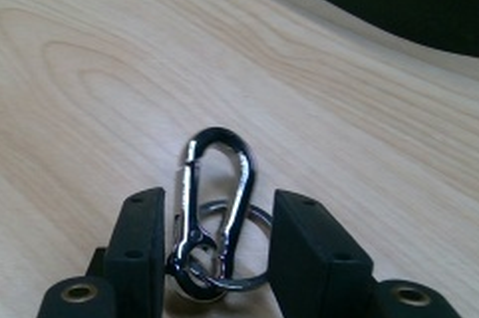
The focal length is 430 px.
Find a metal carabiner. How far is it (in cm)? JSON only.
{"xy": [205, 287], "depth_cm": 10.3}
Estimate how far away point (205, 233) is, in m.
0.102
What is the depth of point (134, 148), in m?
0.138
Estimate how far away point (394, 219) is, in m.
0.125
